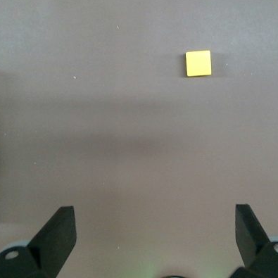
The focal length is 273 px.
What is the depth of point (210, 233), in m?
0.674
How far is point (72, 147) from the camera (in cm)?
65.7
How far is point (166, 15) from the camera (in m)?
0.590
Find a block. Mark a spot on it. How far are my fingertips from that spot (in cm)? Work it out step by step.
Where the fingertips would meet: at (155, 209), depth ≈ 16.4 cm
Block: at (199, 62), depth ≈ 56.4 cm
Forward = object depth - fingertip depth = 56.4 - 16.4 = 40.0 cm
Right of the fingertips ≈ 6.5 cm
Down from the fingertips ≈ -15.7 cm
Total distance = √(forward² + right² + down²) = √(40.0² + 6.5² + (-15.7)²) = 43.5 cm
